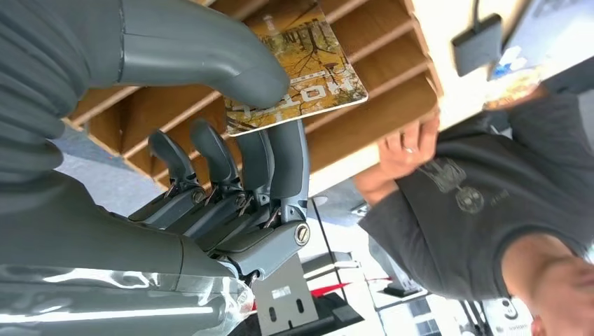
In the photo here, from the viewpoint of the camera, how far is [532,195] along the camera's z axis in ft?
2.05

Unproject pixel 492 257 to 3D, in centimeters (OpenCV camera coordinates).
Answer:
(37.5, 17.4, 59.8)

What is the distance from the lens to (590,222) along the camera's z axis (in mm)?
591

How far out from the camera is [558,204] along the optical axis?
0.61 m

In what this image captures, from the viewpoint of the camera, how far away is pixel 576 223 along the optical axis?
1.946 feet

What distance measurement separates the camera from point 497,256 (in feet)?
1.95

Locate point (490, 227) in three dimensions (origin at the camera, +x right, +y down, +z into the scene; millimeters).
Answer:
(385, 121, 618)

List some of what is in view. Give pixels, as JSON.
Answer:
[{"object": "card", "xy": [301, 71]}]

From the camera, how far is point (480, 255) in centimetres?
61.0

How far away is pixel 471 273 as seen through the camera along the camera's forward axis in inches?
24.21

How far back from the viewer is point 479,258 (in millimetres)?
610
